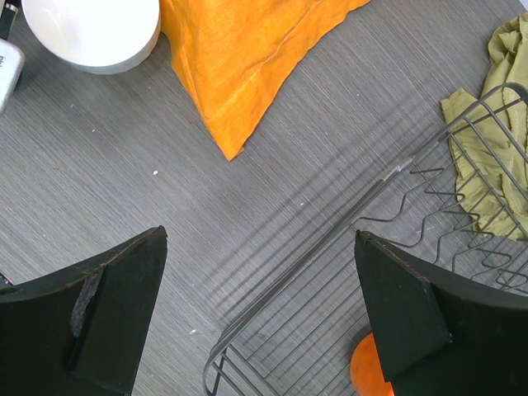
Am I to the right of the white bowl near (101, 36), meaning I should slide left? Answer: Yes
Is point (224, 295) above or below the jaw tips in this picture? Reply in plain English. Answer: In the picture, point (224, 295) is below the jaw tips.
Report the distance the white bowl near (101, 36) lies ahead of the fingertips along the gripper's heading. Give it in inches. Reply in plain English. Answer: The approach-axis offset between the TCP and the white bowl near (101, 36) is 8.6 in.
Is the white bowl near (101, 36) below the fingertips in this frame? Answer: No.
